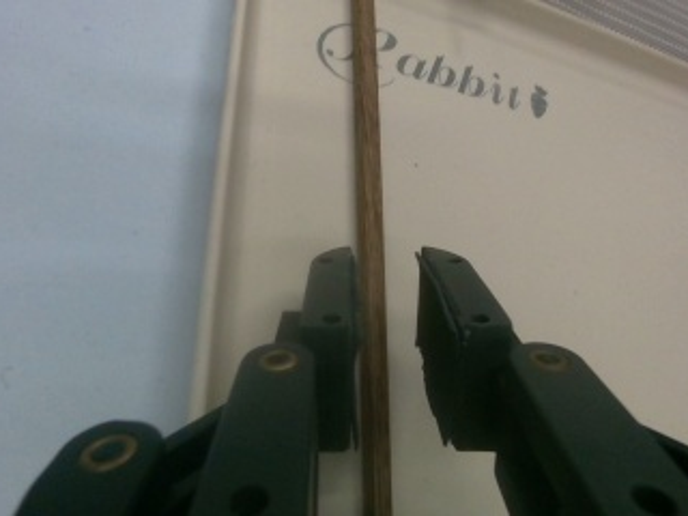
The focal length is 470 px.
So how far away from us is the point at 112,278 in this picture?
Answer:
10.4 centimetres or so.
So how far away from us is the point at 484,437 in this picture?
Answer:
7.1 centimetres or so.
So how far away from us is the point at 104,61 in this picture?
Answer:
12.7 centimetres or so.
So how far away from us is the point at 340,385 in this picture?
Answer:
7.5 centimetres or so.
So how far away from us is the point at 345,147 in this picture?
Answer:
14.4 centimetres or so.
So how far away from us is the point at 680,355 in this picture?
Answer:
16.6 centimetres or so.
